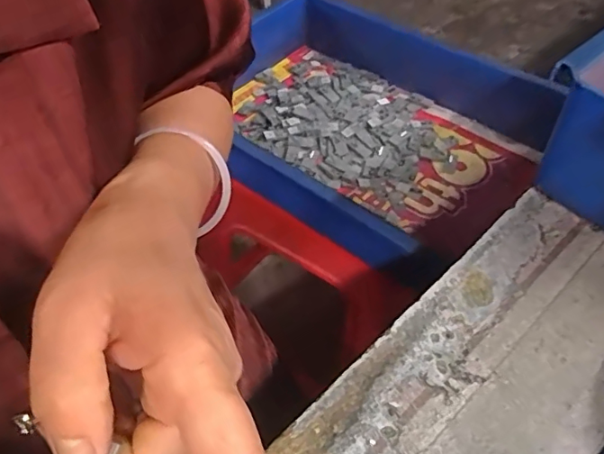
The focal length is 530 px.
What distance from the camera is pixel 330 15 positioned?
0.695 metres

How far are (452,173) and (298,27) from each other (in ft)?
1.011

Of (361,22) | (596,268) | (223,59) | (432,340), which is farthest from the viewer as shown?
(361,22)

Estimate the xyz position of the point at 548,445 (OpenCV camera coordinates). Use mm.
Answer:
(107, 95, 229)

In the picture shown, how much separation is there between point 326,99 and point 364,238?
0.242 meters

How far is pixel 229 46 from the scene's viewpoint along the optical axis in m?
0.337

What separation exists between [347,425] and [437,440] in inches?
1.56

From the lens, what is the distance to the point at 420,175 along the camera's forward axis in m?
0.582

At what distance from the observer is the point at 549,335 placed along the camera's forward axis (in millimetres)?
265

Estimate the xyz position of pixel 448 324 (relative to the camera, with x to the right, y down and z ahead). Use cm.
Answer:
(7.4, 5.0, 26.7)

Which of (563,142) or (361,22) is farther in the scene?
(361,22)

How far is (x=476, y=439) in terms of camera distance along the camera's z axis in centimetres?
23.0

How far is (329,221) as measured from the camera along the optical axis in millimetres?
486

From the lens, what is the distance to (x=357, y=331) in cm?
55.9

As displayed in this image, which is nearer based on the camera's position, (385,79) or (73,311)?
(73,311)

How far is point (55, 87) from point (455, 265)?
0.213m

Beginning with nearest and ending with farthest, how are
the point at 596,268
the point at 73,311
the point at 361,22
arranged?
the point at 73,311, the point at 596,268, the point at 361,22

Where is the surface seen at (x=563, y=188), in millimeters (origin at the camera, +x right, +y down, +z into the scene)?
(156, -22, 326)

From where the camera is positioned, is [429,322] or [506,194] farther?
[506,194]

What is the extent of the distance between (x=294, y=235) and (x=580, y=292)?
13.38 inches

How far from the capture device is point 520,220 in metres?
0.317

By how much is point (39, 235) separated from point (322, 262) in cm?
38.6

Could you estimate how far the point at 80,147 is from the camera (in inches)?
8.39
